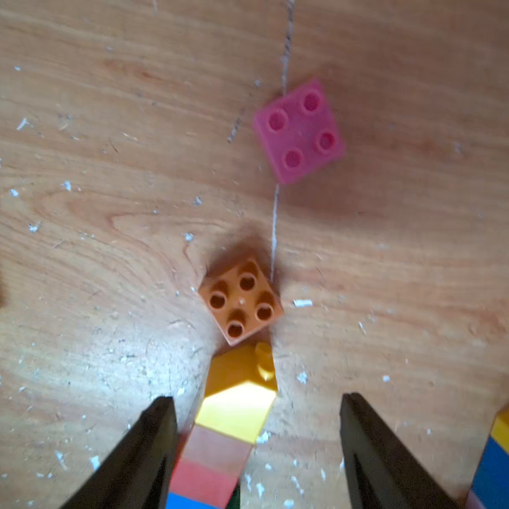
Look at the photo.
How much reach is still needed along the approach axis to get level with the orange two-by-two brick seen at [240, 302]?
Along the gripper's pointing direction, the orange two-by-two brick seen at [240, 302] lies ahead of the fingertips by 51 millimetres.

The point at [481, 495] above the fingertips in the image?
No.

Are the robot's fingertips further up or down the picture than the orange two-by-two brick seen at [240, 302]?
The robot's fingertips are further down in the picture.

